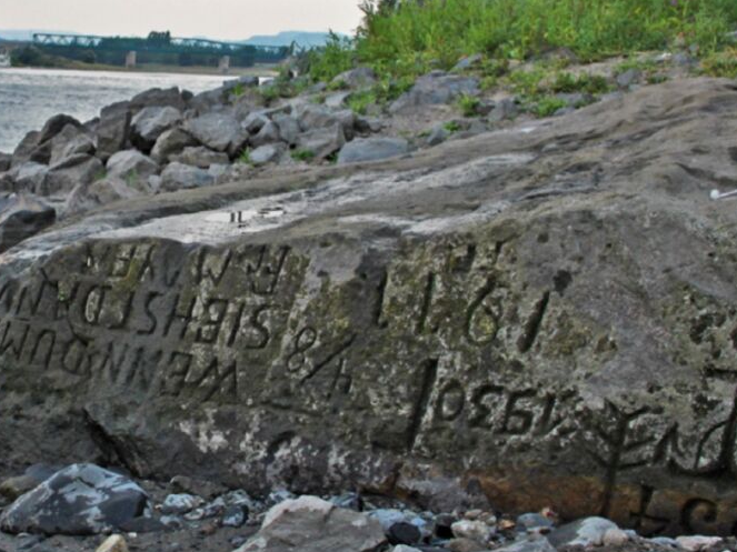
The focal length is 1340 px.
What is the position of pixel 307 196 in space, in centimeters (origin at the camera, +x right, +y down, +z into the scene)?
(-25, -32, 541)

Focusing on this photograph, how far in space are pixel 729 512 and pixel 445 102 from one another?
7111 mm

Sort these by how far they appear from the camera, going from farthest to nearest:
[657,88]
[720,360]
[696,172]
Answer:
[657,88] → [696,172] → [720,360]

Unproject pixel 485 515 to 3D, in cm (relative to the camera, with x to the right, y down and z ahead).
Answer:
(34, 71, 394)

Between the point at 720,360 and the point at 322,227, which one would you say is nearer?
the point at 720,360

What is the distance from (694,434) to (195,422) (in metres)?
1.66

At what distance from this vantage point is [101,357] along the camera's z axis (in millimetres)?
4781

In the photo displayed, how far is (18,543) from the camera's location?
394 centimetres

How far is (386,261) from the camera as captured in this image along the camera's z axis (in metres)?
4.29

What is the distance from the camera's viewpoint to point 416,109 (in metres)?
10.6

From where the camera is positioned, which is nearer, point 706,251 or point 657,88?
point 706,251

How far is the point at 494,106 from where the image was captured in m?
10.0

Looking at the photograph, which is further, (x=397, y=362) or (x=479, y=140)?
(x=479, y=140)

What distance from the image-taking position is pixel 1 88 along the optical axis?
137 ft

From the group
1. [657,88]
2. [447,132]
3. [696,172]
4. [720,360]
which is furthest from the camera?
[447,132]

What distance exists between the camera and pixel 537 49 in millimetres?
11122

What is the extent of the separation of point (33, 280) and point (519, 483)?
2.10 m

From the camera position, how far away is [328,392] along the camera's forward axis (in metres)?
4.26

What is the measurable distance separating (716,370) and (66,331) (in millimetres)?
2374

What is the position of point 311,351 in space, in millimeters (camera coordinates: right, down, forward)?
(-184, 245, 4324)

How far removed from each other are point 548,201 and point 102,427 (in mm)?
1714

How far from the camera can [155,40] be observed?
183ft

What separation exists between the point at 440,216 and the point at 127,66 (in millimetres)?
59987
